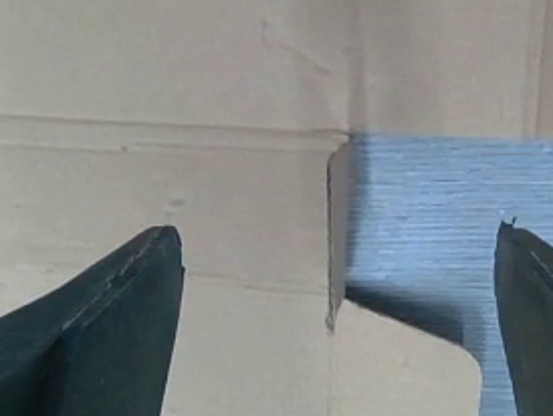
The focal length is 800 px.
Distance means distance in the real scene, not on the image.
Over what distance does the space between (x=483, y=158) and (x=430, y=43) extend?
4.5 cm

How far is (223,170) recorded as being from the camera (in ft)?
0.98

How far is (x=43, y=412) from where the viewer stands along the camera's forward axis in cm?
8.8

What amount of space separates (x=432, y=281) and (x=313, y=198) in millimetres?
55

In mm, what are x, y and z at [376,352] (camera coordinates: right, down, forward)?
(39, 56, 313)

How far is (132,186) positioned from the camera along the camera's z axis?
30.9cm

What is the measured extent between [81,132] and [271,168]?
0.07 m

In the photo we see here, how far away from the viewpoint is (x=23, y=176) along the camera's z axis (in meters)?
0.32

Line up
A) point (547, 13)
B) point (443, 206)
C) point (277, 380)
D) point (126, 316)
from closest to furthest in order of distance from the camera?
1. point (126, 316)
2. point (547, 13)
3. point (443, 206)
4. point (277, 380)

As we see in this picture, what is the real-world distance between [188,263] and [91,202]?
0.04 meters

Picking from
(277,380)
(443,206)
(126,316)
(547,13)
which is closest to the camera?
(126,316)

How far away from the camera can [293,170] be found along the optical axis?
29.4 cm

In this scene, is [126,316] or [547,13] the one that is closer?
[126,316]

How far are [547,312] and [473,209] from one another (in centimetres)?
17.9

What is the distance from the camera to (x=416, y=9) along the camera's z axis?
10.46 inches

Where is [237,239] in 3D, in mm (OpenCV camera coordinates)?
(-15, 12, 308)

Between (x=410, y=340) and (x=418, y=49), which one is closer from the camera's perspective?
(x=418, y=49)

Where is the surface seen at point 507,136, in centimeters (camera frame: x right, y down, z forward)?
(8.2, -2.5, 27.4)

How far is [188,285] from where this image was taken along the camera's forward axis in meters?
0.32

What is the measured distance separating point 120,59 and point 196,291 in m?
0.10

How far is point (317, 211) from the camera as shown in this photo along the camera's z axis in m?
0.30

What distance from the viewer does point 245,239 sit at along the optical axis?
0.31 meters

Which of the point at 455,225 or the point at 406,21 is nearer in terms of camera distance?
the point at 406,21
